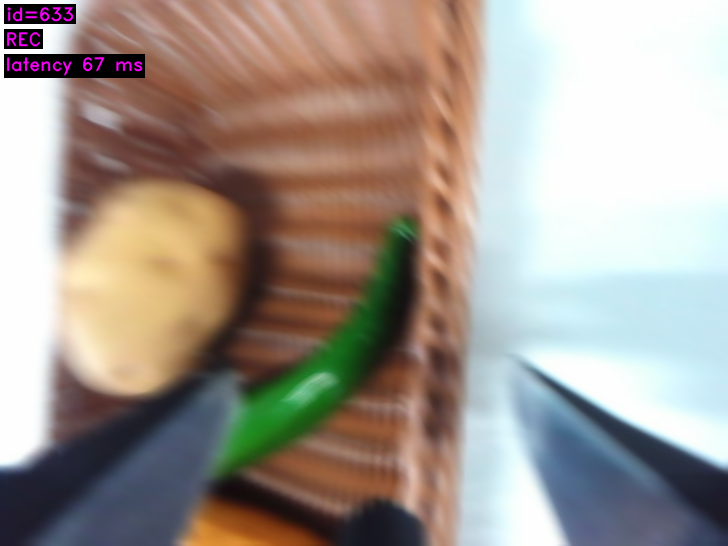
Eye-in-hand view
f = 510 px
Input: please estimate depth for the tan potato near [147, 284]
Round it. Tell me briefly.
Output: Its depth is about 0.18 metres.
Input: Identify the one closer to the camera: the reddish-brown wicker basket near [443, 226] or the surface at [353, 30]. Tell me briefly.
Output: That would be the reddish-brown wicker basket near [443, 226].
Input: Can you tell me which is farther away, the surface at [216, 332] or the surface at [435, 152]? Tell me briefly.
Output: Farther: the surface at [216, 332]
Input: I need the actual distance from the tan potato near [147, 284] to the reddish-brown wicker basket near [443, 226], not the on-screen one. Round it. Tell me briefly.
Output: About 0.11 metres, straight-line.
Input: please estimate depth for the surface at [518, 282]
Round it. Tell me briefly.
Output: Somewhere near 0.19 metres.
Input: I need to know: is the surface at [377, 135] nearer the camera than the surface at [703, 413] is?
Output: Nope
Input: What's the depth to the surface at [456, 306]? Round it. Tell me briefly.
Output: About 0.15 metres.
